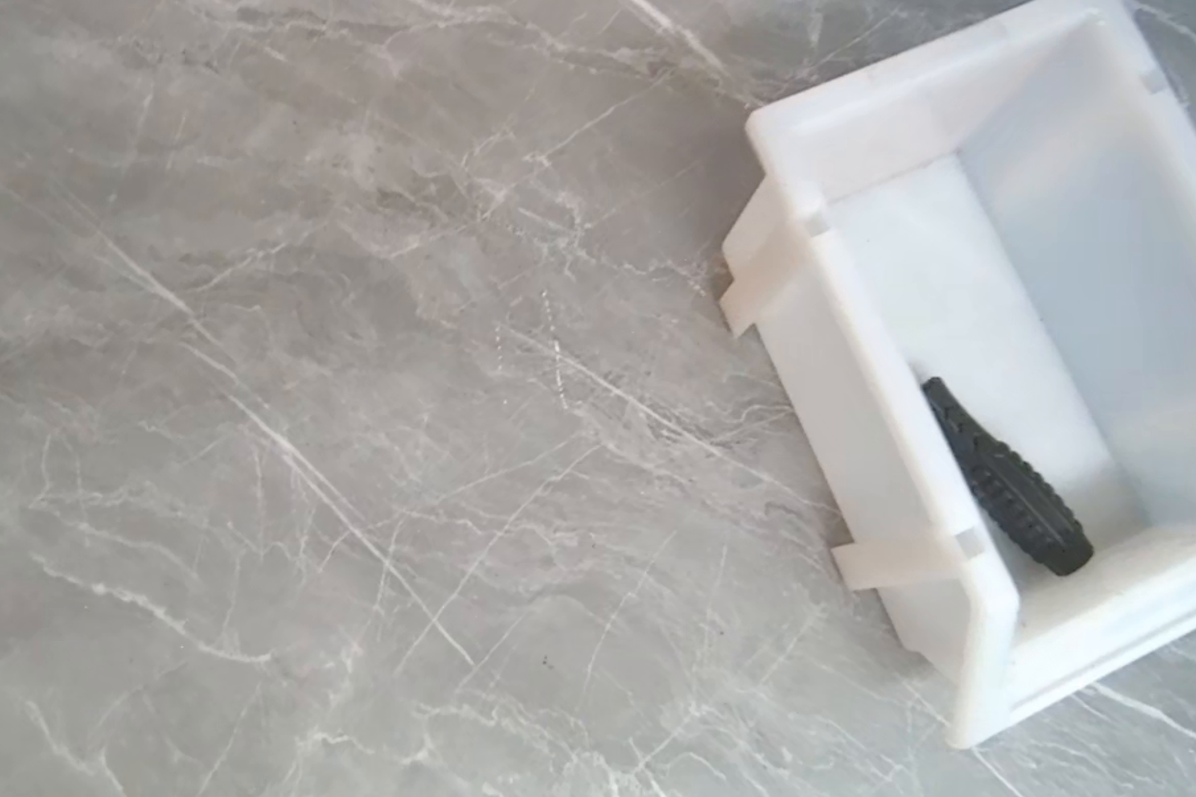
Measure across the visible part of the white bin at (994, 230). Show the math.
True size ≈ 18.5 cm
Edges: (877, 65), (1174, 637)
Size in the image = √((1174 − 877)² + (637 − 65)²) = 645 px
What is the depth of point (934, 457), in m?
0.235
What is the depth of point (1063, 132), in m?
0.282
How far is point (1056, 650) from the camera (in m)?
0.257
